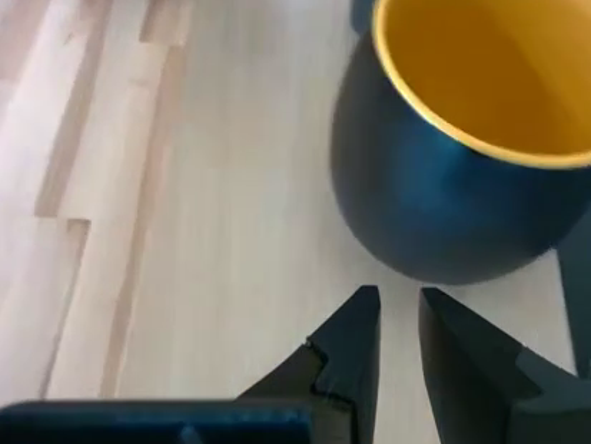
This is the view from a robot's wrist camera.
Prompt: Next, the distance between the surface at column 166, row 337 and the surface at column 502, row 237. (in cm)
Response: Around 14.2 cm.

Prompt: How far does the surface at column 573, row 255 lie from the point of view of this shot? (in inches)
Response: Around 50.3 in.

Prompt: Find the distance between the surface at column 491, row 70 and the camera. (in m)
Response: Around 0.172 m.

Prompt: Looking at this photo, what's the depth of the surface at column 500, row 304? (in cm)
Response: Around 20.6 cm.

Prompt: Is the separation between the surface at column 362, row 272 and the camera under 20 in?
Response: Yep.

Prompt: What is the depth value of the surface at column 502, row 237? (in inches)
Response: Around 5.3 in.

